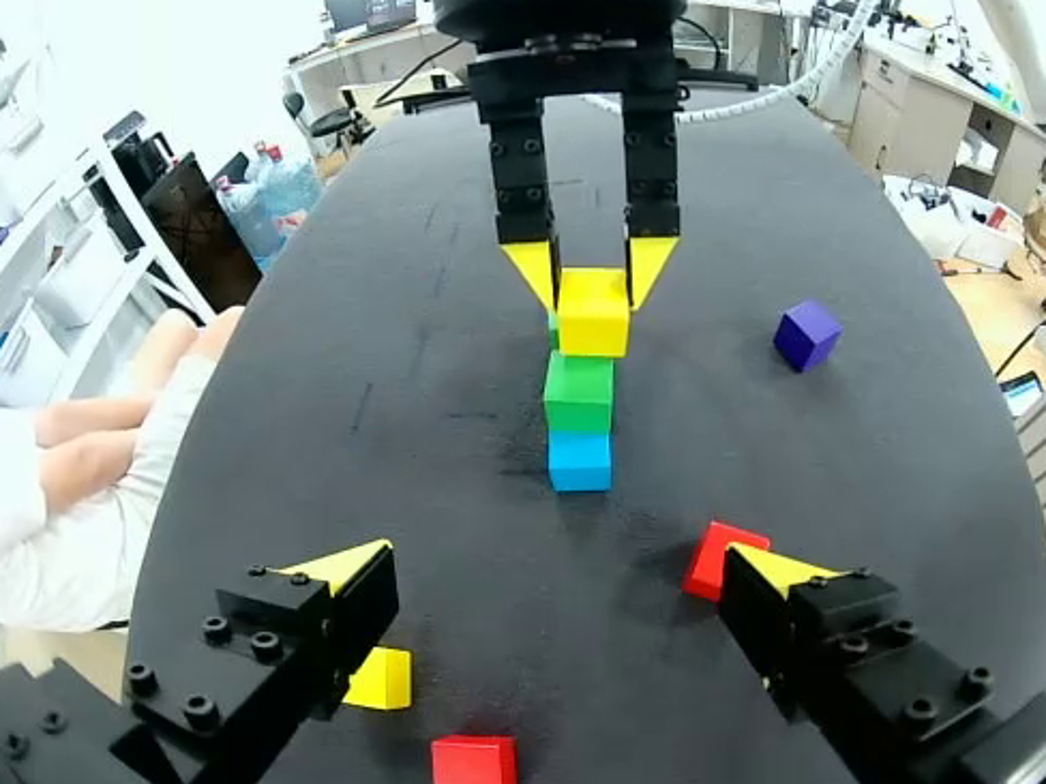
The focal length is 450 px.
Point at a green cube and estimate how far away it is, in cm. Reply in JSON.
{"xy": [575, 380], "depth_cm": 20.7}
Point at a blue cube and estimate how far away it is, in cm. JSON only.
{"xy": [581, 455], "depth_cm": 21.7}
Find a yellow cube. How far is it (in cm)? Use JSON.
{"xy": [594, 309], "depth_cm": 19.0}
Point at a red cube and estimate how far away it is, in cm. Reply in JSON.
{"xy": [472, 765], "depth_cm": 13.7}
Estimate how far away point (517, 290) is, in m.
0.334
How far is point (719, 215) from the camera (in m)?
0.371
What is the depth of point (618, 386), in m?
0.275
